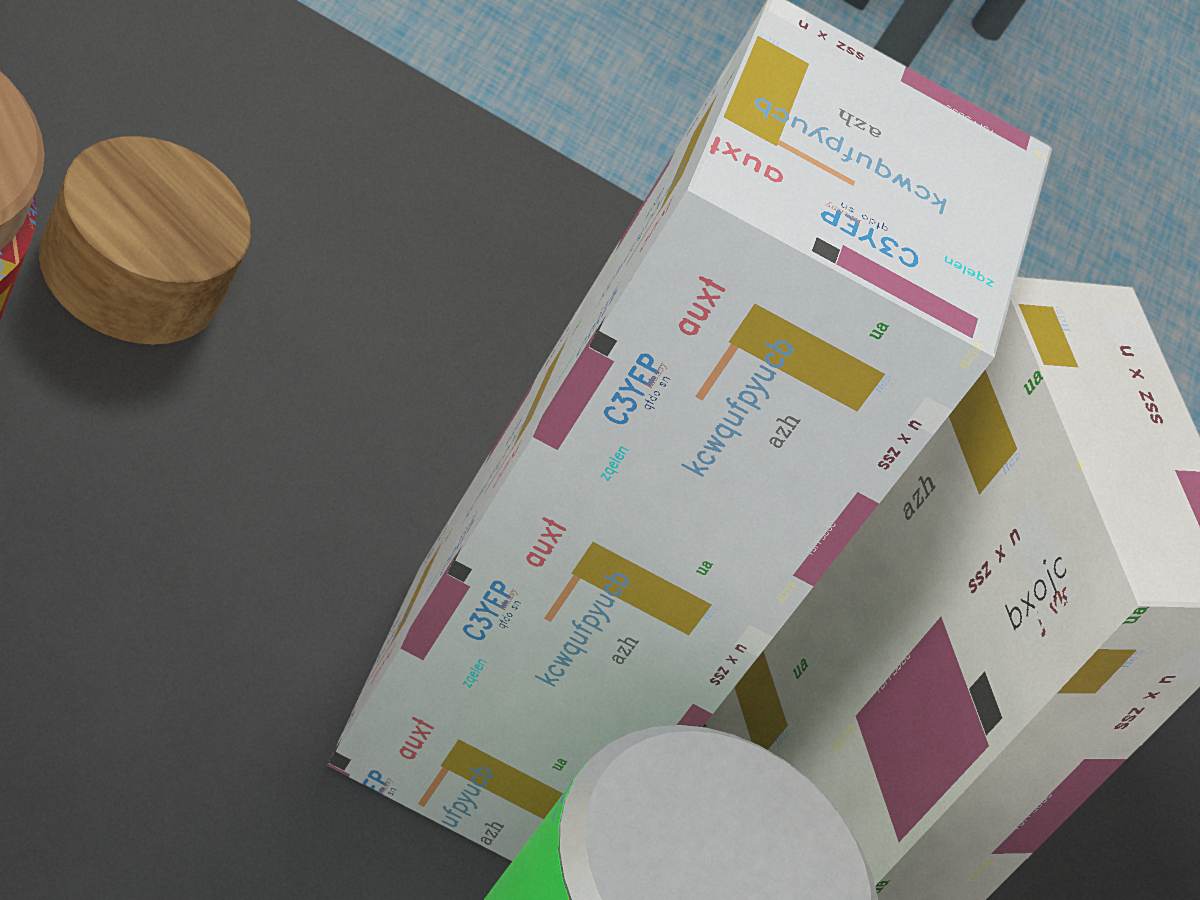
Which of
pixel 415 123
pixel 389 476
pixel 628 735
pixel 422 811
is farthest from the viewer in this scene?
pixel 415 123

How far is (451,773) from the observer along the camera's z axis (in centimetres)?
68.7

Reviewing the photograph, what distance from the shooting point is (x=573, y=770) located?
67.3cm

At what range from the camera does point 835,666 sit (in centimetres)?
70.0

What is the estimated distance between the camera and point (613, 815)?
58.4 centimetres

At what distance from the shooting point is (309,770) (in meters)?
0.696

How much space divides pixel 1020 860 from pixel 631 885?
150 mm

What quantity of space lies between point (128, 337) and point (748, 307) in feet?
0.815

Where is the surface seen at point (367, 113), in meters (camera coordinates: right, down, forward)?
(-0.070, -0.102, 0.852)

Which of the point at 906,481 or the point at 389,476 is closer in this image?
the point at 906,481

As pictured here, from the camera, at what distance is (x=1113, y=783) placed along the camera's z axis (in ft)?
2.641

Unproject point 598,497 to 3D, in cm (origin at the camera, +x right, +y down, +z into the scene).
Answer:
(0.0, 1.0, 61.0)

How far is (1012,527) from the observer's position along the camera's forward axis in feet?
2.088

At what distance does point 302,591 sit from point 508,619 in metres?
0.102

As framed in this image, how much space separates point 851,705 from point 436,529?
13.3cm

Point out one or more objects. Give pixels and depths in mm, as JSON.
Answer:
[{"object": "box", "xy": [703, 426], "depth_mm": 588}]

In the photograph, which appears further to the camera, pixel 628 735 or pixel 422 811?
pixel 422 811

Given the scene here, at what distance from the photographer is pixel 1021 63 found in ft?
7.703
